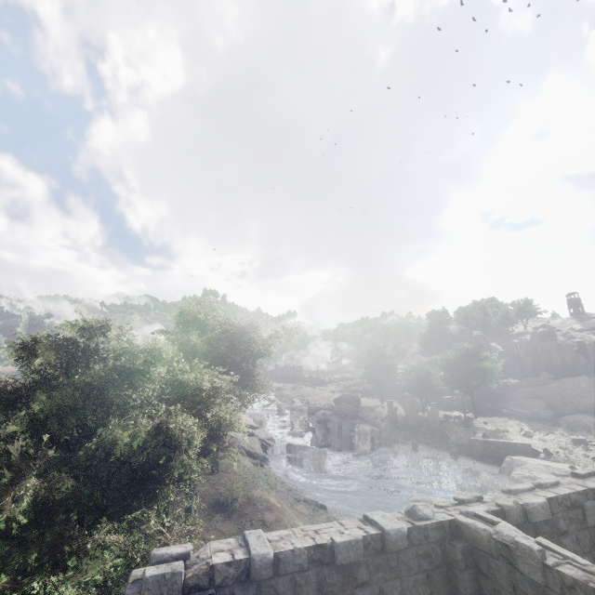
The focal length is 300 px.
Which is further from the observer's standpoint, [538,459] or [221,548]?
[538,459]

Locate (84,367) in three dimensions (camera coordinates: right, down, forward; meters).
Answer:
(-6.21, 2.04, 8.66)

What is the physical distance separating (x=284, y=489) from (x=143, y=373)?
22997 millimetres

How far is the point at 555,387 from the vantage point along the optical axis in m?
53.0

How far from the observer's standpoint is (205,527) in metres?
15.0

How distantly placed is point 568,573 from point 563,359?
232 ft

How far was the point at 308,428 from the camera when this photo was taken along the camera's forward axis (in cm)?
5459

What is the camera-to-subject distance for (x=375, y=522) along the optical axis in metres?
5.72

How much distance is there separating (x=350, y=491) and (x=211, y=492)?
738 inches

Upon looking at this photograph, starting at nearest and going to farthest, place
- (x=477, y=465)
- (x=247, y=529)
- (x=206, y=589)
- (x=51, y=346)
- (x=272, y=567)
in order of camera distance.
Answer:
1. (x=206, y=589)
2. (x=272, y=567)
3. (x=51, y=346)
4. (x=247, y=529)
5. (x=477, y=465)

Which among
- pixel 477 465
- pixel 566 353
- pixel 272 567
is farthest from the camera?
pixel 566 353

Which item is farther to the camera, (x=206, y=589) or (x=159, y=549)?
(x=159, y=549)

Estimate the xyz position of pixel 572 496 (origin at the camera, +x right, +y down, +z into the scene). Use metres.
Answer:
(6.41, 4.66, 6.95)

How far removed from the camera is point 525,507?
21.3ft

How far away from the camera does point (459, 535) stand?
5.82m

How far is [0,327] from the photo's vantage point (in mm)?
61812

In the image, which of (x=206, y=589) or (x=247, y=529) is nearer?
(x=206, y=589)

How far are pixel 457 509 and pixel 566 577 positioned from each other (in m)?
2.34

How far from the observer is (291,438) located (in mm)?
51656

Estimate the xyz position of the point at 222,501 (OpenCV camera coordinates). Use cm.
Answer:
(-426, 1162, 1694)

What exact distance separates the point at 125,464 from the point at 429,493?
113 feet

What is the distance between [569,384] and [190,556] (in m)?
68.9

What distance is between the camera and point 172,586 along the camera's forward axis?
4316mm
